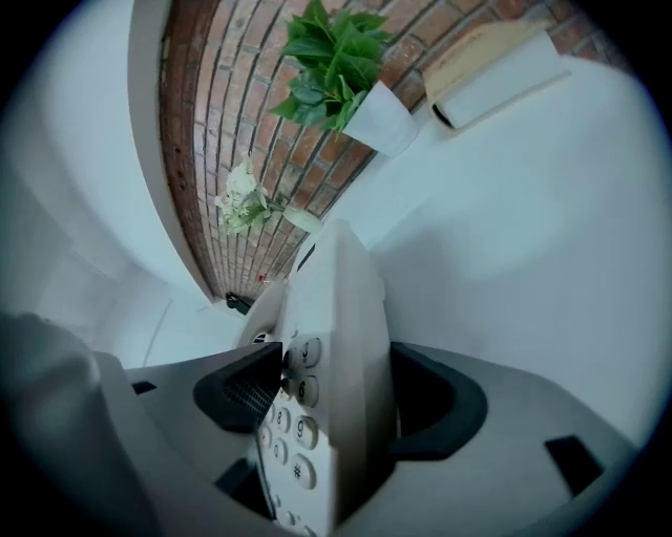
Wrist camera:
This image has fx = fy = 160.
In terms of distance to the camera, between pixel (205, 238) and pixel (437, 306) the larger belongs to pixel (205, 238).
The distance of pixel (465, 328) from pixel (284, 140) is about 50.9 cm.
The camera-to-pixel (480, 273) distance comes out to 7.4 cm.
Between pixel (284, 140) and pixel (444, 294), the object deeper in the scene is pixel (284, 140).
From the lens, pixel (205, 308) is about 212.4 cm away.
